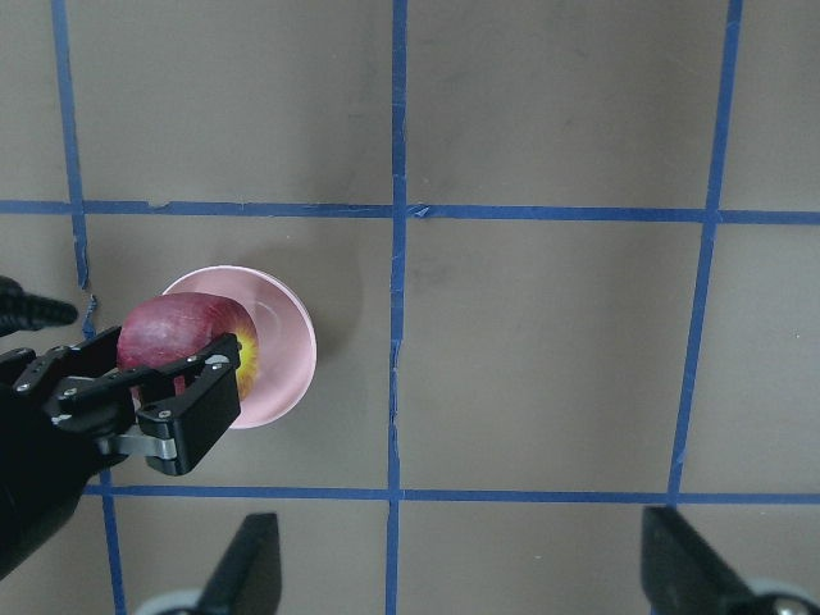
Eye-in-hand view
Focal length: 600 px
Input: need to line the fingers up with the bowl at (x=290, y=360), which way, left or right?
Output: Left
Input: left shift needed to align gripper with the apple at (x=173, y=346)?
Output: Yep
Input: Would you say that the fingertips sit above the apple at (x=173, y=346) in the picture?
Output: Nope
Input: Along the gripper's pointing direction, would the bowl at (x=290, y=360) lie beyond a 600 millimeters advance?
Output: Nope
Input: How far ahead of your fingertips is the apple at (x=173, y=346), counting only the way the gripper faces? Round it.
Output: About 16 centimeters
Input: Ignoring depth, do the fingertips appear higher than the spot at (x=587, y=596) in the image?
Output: Yep
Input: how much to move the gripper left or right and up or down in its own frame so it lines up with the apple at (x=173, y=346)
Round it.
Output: 14 centimeters left and 2 centimeters up
